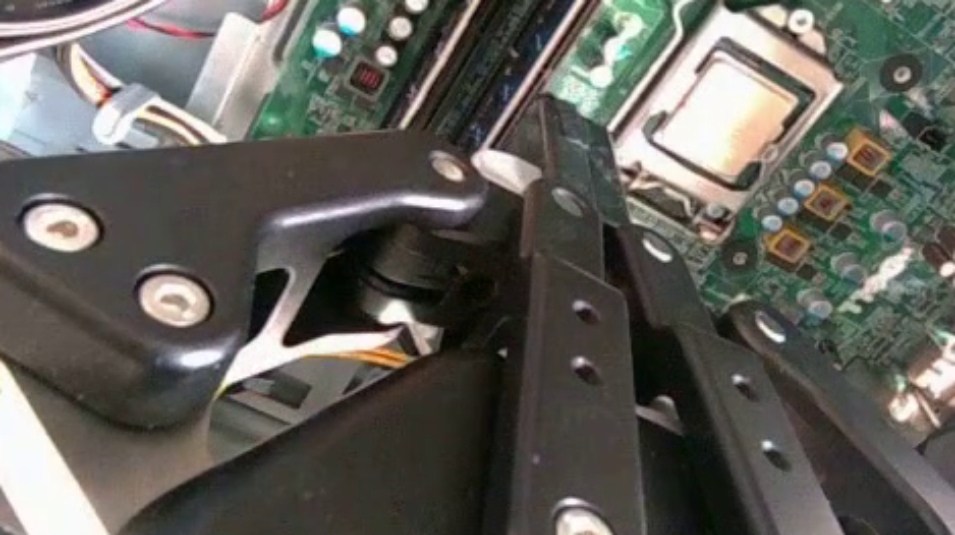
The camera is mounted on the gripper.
Teleop here, how wide is the processor socket near 727,104 so I can set the jaws? -> roughly 5.9 cm
Checking: how far is the processor socket near 727,104 from my camera right now? -> 23.3 cm from the camera.
